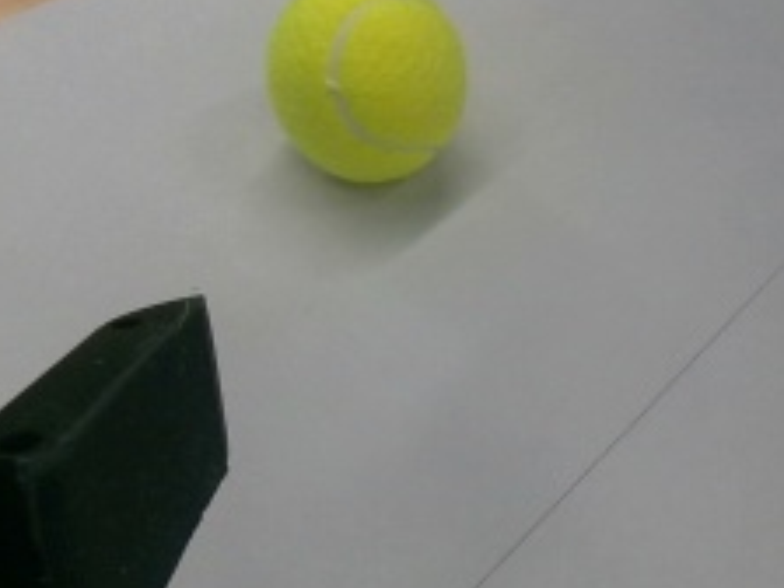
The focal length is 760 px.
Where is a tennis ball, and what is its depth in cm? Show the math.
Location: (362, 43)
Edges: (271, 84), (463, 84)
Size in pixels = 463 - 271 = 192 px
Actual size ~ 6.1 cm
Distance = focal length * actual size / size in pixels = 760 * 6.1 / 192 = 24.1 cm
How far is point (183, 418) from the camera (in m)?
0.091
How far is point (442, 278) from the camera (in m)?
0.257
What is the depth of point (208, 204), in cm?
26.4
